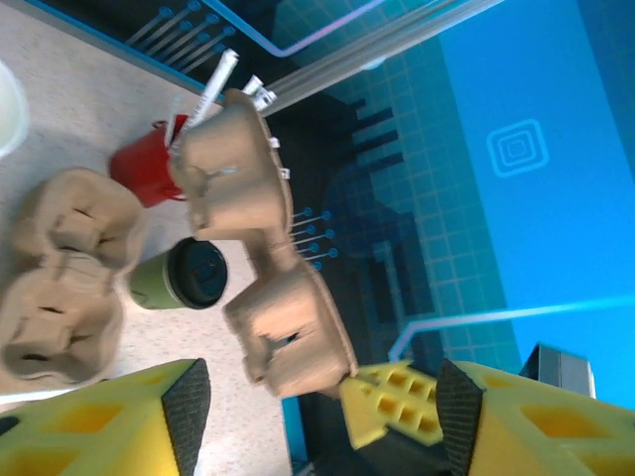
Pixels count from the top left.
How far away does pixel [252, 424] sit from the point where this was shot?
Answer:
0.629 meters.
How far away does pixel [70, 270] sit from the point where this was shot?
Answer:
0.355 meters.
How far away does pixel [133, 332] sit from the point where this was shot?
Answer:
0.492 meters.
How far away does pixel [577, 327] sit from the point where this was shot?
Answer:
0.537 meters.
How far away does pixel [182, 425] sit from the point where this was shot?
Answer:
0.077 meters.
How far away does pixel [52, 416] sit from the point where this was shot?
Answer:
0.063 meters.
